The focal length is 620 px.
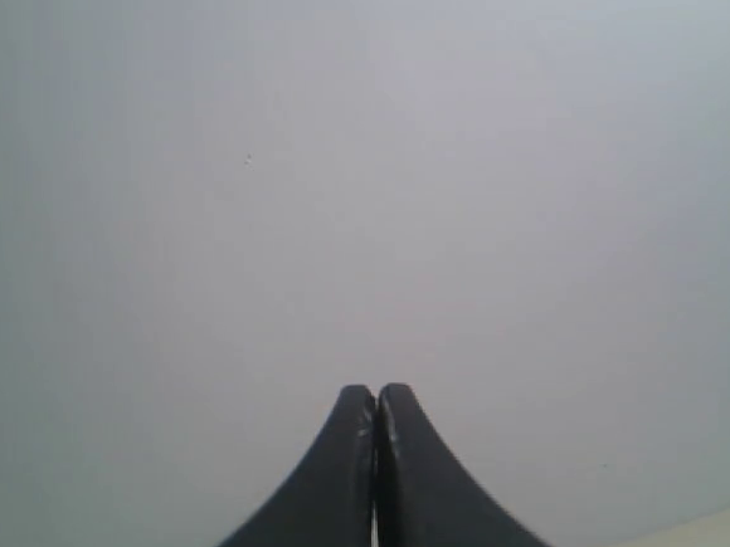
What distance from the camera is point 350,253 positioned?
641mm

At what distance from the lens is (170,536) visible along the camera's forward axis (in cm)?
71.1

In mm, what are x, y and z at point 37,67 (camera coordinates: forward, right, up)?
(629, -329, 208)

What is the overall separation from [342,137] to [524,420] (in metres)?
0.34

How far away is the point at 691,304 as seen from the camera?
61.2 cm

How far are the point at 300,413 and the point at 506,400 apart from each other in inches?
8.59

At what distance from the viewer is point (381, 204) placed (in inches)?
24.80

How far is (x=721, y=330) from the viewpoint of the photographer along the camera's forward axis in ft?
2.01

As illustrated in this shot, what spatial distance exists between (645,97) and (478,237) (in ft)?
0.67

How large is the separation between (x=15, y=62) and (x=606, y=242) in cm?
61.8

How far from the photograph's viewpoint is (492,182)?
616mm

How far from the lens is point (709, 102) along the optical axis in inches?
22.94

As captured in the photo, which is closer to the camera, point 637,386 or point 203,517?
point 637,386

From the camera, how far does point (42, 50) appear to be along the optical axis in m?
0.62

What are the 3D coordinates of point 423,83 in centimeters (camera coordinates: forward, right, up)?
(60.4, 5.7, 18.6)

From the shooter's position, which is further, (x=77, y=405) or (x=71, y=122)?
(x=77, y=405)

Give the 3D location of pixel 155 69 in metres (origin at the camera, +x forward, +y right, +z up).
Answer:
(0.615, -0.207, 0.202)

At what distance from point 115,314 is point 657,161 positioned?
57.9cm

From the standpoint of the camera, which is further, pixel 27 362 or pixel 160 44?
pixel 27 362

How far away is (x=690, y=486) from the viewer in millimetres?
626

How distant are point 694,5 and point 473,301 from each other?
34.4 centimetres
